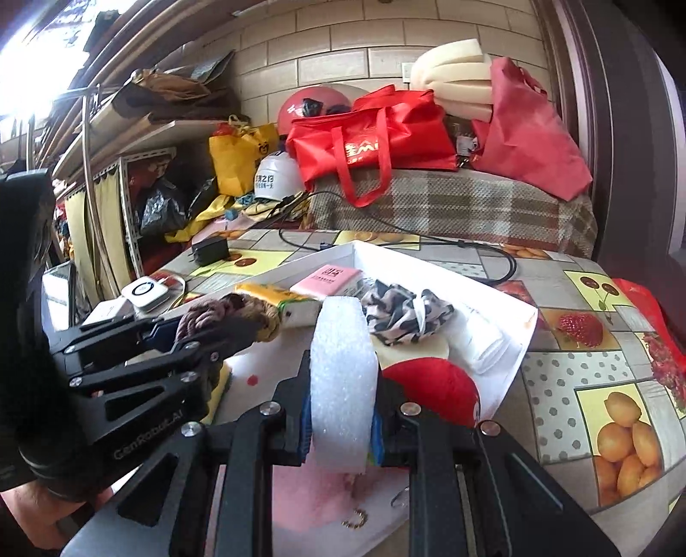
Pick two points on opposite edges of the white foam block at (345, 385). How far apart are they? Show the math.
Real size ≈ 2.2 cm
Edge pixels: (310, 385), (376, 385)
Apparent size = 376 - 310 = 66 px
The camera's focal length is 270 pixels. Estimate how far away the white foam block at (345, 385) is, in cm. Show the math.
Depth = focal length * real size / apparent size = 270 * 2.2 / 66 = 9.0 cm
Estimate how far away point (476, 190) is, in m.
0.489
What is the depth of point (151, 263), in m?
0.886
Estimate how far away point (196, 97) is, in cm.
65.7
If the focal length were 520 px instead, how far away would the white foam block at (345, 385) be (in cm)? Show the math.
Depth = focal length * real size / apparent size = 520 * 2.2 / 66 = 17.3 cm
